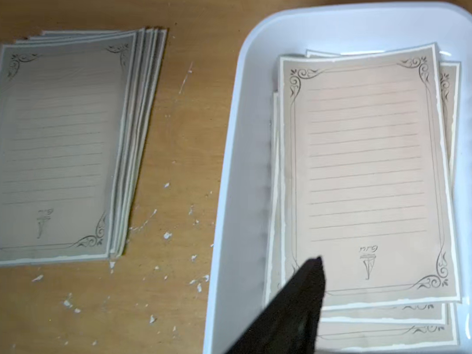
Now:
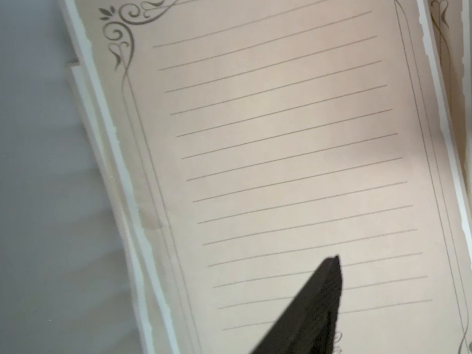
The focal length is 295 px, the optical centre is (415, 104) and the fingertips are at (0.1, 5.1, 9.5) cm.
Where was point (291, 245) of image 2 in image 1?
[356, 196]
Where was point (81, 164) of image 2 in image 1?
[265, 138]
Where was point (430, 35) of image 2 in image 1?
[440, 103]
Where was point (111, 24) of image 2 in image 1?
[293, 77]
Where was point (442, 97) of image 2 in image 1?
[442, 131]
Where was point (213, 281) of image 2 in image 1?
[310, 213]
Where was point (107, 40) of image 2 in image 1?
[290, 83]
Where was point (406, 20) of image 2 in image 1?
[430, 95]
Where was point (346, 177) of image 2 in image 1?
[391, 163]
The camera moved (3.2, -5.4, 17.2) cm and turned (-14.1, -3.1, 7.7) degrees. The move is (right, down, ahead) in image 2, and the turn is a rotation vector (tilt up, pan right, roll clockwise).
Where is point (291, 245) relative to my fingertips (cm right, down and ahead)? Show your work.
In image 1: (356, 196)
Lens distortion: small
Corrected for the turn = (356, 196) rotated by (14.1, 3.1, -7.7) degrees = (382, 126)
Parallax in y = 126 − 245 = -119 px
Pixels from centre = 126 − 104 = 22 px
Depth = (focal length × move down − pixels from centre × move ahead) / parallax = (295 × (-5.4) − 22 × 17.2) / (-119) = (-1593 − 378.4) / (-119) = -1971.4 / (-119) = 16.6 cm
Right of the camera ≈ -7.0 cm
Down from the camera ≈ 7.4 cm
From the fingertips = (right, down, depth) − fingertips = (-7.0, 7.4, 16.6) − (0.1, 5.1, 9.5) = (-7.1, 2.3, 7.1) cm
Is that point where the fingertips would close? no
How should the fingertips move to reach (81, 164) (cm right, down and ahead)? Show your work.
In image 1: (265, 138)
Lens distortion: small
Corrected for the turn = (265, 138) rotated by (14.1, 3.1, -7.7) degrees = (286, 84)
Parallax in x = 286 − 81 = 205 px
Pixels from centre = 286 − 415 = -129 px
Depth = (focal length × move right − pixels from centre × move ahead) / parallax = (295 × 3.2 − (-129) × 17.2) / 205 = (944 − (-2218.8)) / 205 = 3162.8 / 205 = 15.4 cm
Right of the camera ≈ -17.5 cm
Down from the camera ≈ 2.9 cm
From the fingertips = (right, down, depth) − fingertips = (-17.5, 2.9, 15.4) − (0.1, 5.1, 9.5) = (-17.6, -2.2, 5.9) cm
Is that point where the fingertips would close? no
